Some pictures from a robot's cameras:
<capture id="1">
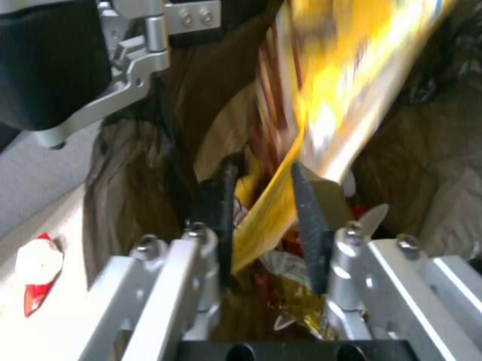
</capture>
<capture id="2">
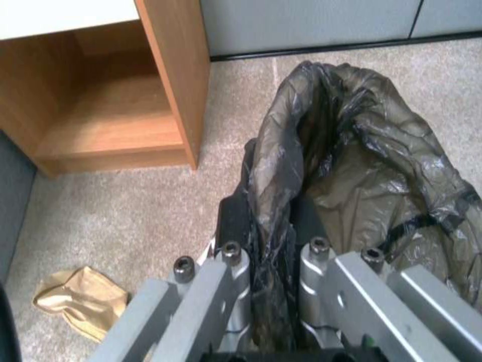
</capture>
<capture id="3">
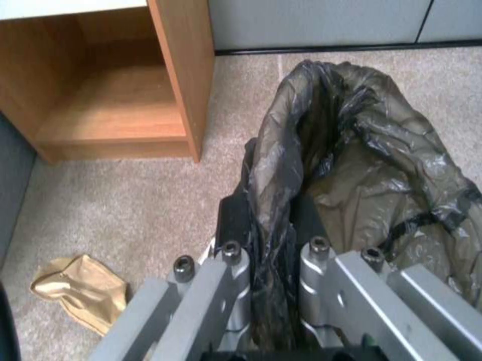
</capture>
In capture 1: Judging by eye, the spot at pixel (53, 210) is 79.6cm from the camera.
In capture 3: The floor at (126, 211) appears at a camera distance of 54.9cm.
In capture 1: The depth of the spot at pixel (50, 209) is 80.8cm.
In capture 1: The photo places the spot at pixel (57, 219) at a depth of 77.0cm.
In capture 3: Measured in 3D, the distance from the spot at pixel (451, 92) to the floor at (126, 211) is 81.0cm.
